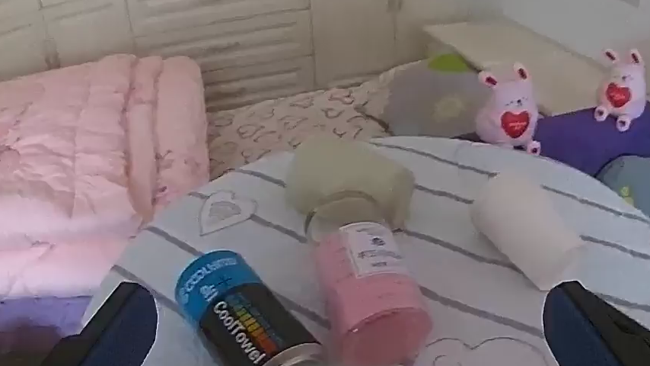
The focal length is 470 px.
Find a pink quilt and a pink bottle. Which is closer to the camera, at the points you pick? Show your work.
Pink quilt: at (29, 183), depth: about 79.3 cm
Pink bottle: at (376, 303), depth: about 28.4 cm
Comparison: 28.4 < 79.3
Answer: pink bottle
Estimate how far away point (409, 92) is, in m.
1.41
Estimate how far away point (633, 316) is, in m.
0.31
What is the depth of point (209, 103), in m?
2.05
